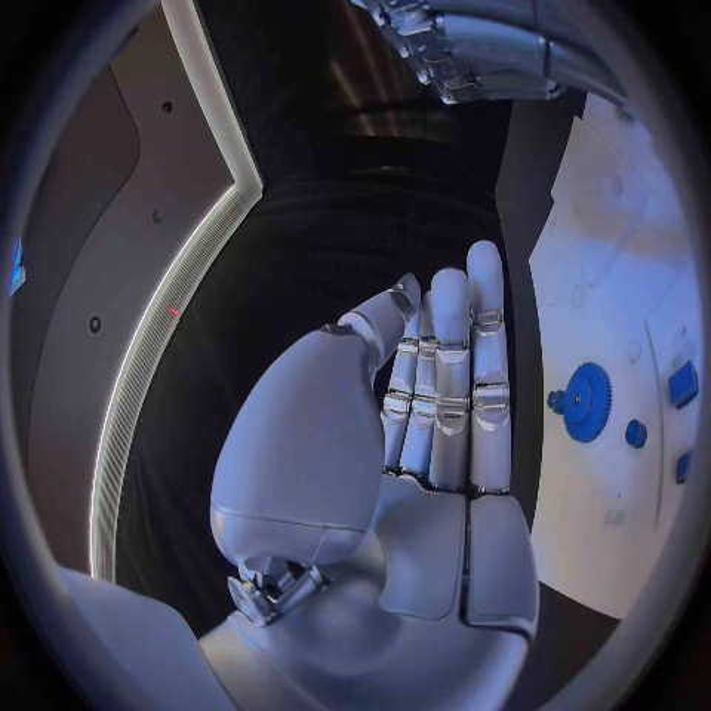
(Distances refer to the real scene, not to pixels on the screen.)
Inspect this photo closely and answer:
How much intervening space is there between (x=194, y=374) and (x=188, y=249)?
74.2 centimetres

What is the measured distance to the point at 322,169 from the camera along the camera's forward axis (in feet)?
4.035

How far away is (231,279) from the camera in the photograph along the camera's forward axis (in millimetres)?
1029

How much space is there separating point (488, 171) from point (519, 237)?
91.6 centimetres

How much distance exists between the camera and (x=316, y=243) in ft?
3.191

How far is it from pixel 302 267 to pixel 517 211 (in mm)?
872

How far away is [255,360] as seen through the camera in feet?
2.555

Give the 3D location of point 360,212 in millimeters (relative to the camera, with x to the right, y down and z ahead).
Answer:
(11, -631, 1006)

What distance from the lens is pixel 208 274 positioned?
112.2cm

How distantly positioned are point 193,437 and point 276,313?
60.4 cm

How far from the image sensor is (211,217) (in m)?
1.108

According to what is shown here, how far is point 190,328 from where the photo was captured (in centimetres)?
96.0

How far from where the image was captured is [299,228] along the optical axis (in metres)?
1.061

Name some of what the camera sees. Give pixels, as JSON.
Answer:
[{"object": "gear", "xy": [588, 400]}]

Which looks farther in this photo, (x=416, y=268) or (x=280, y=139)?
(x=280, y=139)

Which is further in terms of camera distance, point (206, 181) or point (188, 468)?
point (206, 181)

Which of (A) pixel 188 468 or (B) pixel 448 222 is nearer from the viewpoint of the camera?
(A) pixel 188 468

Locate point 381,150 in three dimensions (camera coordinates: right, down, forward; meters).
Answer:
(0.142, -1.028, 1.010)
